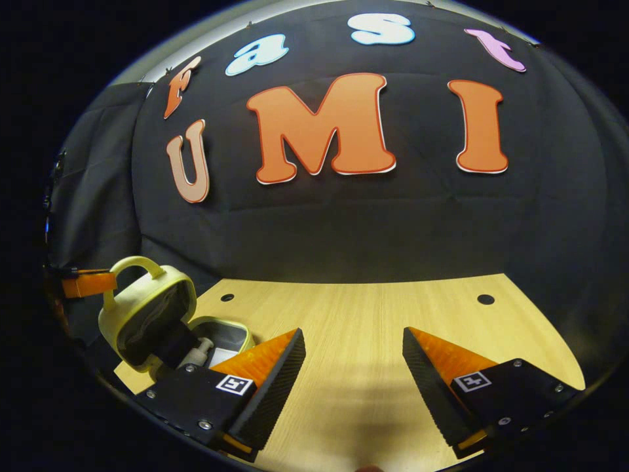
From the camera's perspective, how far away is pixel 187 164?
0.605 metres

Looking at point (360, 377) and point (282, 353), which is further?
point (360, 377)

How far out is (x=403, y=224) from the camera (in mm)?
506

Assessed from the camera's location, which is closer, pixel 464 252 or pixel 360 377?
pixel 360 377

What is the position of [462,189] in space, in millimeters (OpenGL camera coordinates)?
(358, 137, -411)

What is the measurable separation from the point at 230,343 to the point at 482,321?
2.088ft

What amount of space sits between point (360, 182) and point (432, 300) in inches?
16.12

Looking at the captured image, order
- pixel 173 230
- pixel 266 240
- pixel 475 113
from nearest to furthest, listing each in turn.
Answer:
1. pixel 475 113
2. pixel 266 240
3. pixel 173 230

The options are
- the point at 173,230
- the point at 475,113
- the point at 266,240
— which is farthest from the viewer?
the point at 173,230

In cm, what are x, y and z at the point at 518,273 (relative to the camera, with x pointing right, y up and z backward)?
(66.5, -13.7, -43.6)

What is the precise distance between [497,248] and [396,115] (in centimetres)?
50.8

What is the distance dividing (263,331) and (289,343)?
44.3cm

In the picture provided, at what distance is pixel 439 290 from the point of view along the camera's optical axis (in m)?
0.516

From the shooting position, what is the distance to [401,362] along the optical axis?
323 mm

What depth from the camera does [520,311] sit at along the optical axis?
0.310m

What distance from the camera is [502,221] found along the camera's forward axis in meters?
0.402

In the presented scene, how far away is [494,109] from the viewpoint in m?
0.277

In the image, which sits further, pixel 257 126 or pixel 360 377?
pixel 257 126

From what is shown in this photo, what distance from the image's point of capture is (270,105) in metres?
0.457

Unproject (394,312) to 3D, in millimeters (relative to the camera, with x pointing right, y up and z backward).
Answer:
(200, -225, -482)

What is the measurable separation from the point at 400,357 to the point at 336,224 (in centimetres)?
40.6

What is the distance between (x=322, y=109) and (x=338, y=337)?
0.617 m

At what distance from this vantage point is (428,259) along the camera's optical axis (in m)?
0.531
